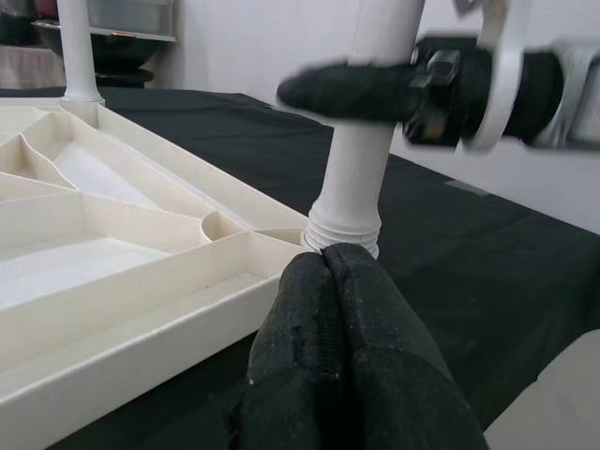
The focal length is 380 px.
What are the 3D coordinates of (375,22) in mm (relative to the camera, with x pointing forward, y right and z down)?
(192, 36, -103)

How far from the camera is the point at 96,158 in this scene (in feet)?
1.373

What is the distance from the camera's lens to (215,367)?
8.14 inches

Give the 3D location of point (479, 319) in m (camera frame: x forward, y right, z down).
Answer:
(0.297, 0.135, 0.070)

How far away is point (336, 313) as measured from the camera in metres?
0.070

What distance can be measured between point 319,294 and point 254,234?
19.1 centimetres

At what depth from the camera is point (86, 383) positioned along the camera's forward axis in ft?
0.539

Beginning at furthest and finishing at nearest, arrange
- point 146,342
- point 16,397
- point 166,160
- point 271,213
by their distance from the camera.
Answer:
point 166,160 → point 271,213 → point 146,342 → point 16,397

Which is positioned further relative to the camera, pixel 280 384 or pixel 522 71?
pixel 522 71

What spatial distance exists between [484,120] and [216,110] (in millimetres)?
736

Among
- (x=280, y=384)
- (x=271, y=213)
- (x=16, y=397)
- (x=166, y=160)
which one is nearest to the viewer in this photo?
(x=280, y=384)

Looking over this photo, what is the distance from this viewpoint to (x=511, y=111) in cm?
20.1

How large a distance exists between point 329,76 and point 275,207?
0.130 meters

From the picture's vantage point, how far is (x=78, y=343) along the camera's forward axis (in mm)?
199

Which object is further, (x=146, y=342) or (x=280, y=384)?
(x=146, y=342)

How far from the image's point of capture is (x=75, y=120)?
18.18 inches

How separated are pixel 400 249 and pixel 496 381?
141mm

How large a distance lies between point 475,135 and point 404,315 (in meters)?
0.164

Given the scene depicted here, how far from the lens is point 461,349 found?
0.265m

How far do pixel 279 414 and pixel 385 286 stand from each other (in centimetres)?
3.0

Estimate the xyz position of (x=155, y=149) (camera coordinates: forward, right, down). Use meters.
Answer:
(0.420, -0.162, -0.086)

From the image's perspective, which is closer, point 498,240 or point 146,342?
point 146,342

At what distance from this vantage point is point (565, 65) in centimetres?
19.4
